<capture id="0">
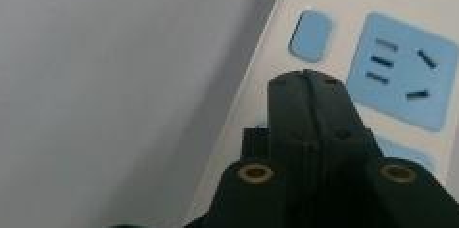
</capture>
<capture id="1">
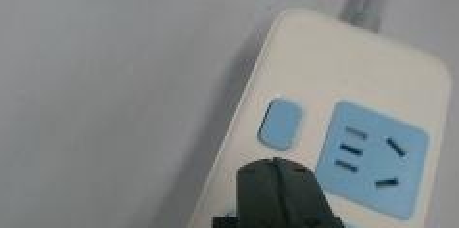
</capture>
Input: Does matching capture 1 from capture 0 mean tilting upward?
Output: yes
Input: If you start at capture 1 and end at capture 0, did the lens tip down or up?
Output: down
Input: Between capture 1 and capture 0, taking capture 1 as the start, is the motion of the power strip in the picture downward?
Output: no
